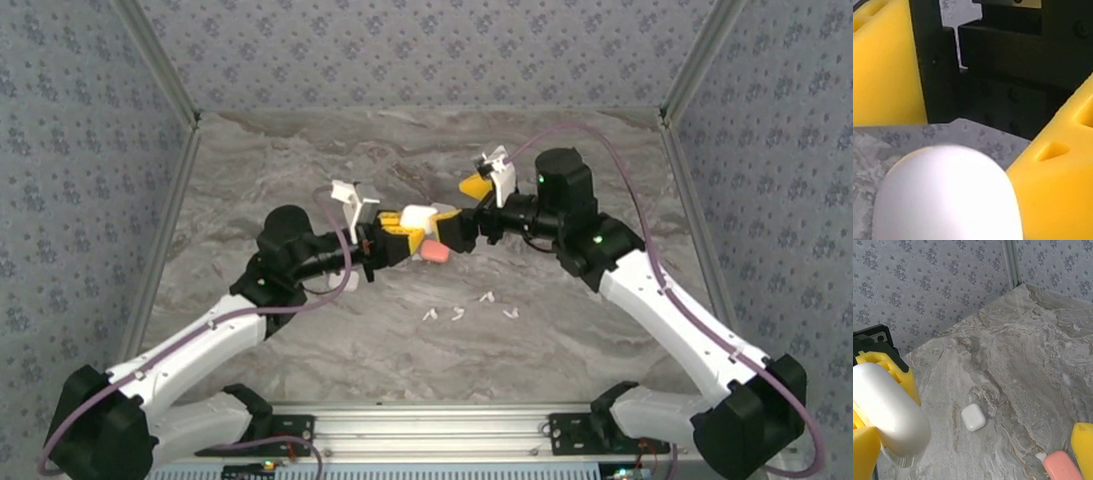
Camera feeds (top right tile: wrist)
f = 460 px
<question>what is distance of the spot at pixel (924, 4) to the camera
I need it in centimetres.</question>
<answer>approx. 18.2 centimetres</answer>
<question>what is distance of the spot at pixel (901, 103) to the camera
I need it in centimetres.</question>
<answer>approx. 18.7 centimetres</answer>
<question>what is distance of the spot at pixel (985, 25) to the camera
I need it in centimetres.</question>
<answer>approx. 19.7 centimetres</answer>
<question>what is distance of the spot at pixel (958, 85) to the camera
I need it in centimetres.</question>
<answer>approx. 20.2 centimetres</answer>
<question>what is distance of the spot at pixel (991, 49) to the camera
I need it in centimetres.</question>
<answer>approx. 18.9 centimetres</answer>
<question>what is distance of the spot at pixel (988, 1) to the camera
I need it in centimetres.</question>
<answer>approx. 19.2 centimetres</answer>
